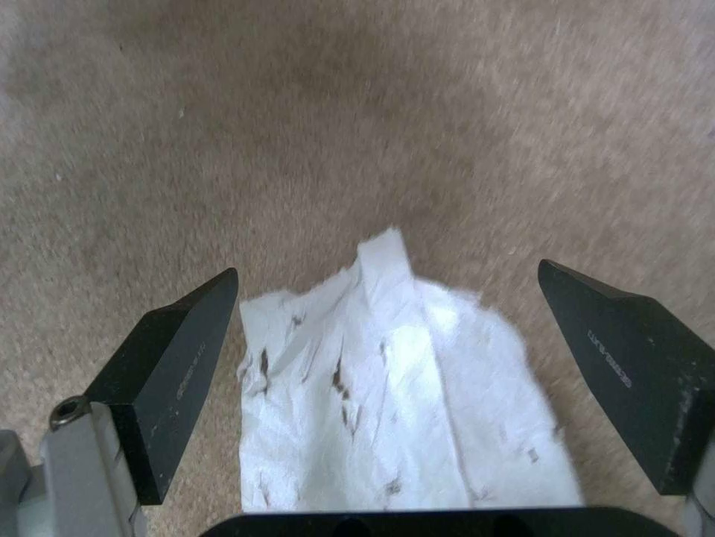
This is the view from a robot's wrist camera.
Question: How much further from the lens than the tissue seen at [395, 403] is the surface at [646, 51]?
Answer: Along the optical axis, the surface at [646, 51] is offset behind the tissue seen at [395, 403] by 10.5 cm.

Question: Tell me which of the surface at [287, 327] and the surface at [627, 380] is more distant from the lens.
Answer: In terms of distance to the camera, between the surface at [287, 327] and the surface at [627, 380] the larger belongs to the surface at [287, 327].

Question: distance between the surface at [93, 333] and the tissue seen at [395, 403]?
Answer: The Euclidean distance from the surface at [93, 333] to the tissue seen at [395, 403] measures 16.1 cm.

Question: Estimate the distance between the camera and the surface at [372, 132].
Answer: The photo places the surface at [372, 132] at a depth of 24.3 cm.

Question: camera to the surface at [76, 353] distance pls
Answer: As far as I can tell, the surface at [76, 353] is 18.7 cm from the camera.

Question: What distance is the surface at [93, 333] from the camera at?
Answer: In this image, the depth of the surface at [93, 333] is roughly 19.1 cm.

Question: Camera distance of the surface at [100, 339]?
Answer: Relative to the camera, the surface at [100, 339] sits at a depth of 19.0 cm.

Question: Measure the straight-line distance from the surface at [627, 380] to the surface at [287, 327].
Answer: Straight-line distance, the surface at [627, 380] to the surface at [287, 327]: 13.8 cm.

